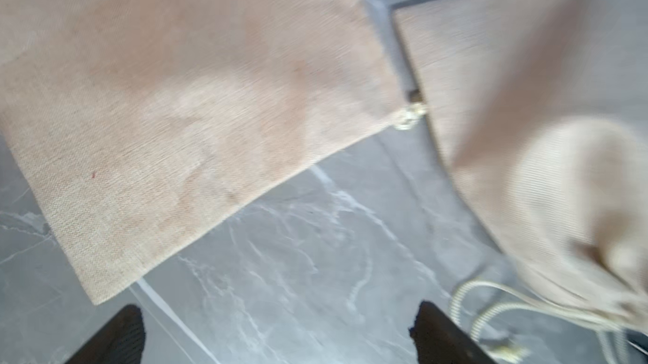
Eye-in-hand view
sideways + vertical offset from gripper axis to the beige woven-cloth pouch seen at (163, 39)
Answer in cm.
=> 8 centimeters left, then 5 centimeters up
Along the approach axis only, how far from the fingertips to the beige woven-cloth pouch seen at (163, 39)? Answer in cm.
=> 15 centimeters
